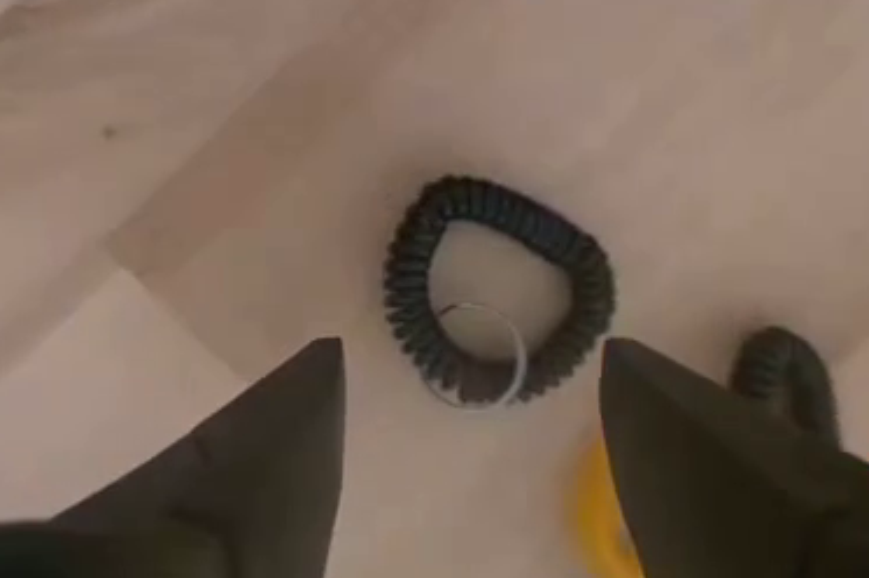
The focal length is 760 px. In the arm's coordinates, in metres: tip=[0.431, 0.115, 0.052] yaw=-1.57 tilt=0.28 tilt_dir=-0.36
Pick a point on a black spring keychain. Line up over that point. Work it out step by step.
Black spring keychain: pixel (485, 381)
Where the gripper would land: (430, 308)
Offset right in the image ≈ 0.013 m
Offset up in the image ≈ -0.017 m
Image right, in the arm's axes = (cos(yaw), sin(yaw)) = (cos(-1.57), sin(-1.57)) = (0.001, -1.000)
Image up, in the arm's axes = (-sin(yaw), cos(yaw)) = (1.000, 0.001)
Move = offset right × image right + offset up × image up = 0.013 × (0.001, -1.000) + (-0.017) × (1.000, 0.001) = (-0.017, -0.013) m
Target = tip + move = (0.431, 0.115) + (-0.017, -0.013) = (0.414, 0.102) m
Length of the move = √((-0.017)² + (-0.013)²) = 0.021 m
Lined up before the move (within 0.02 m)? 0.021 ≥ 0.02, so no
